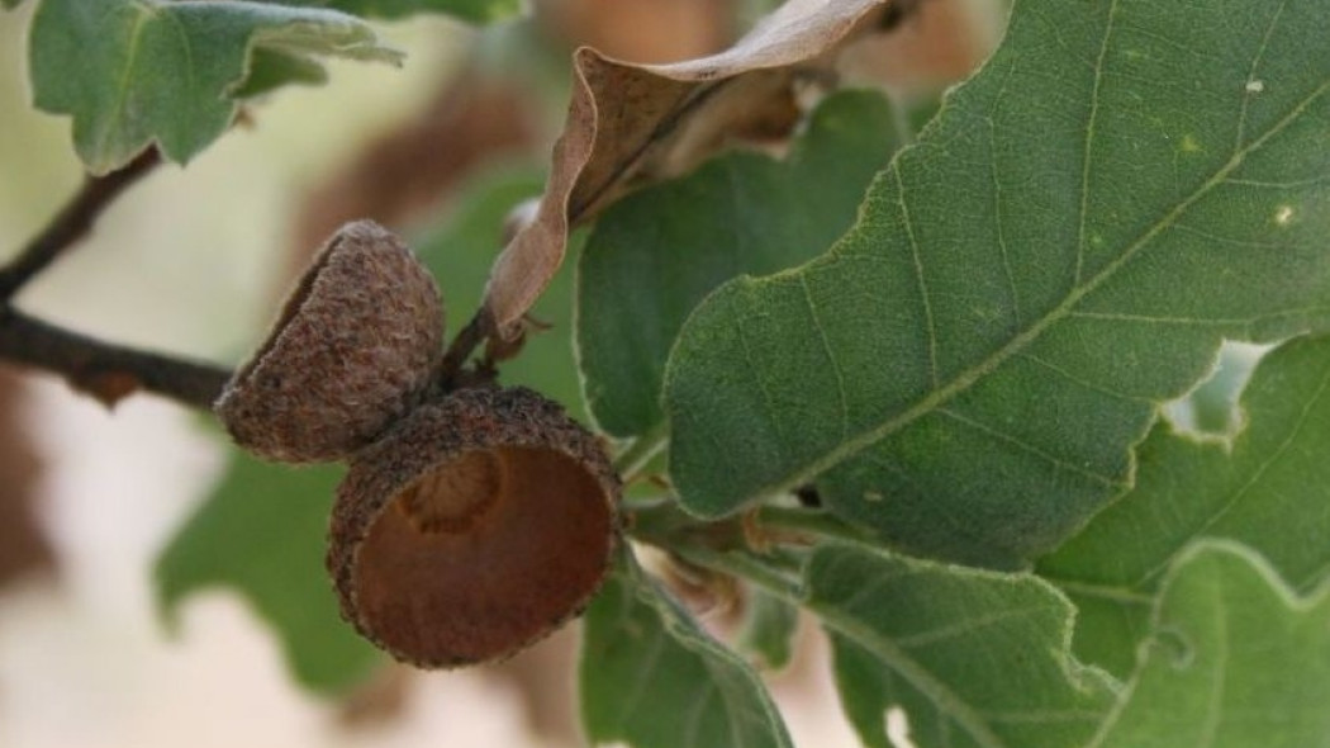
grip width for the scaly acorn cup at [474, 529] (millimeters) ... 16
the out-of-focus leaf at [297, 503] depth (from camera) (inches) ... 9.5
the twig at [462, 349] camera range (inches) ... 6.5
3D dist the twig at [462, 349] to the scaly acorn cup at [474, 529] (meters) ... 0.010
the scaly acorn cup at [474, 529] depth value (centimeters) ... 17.0
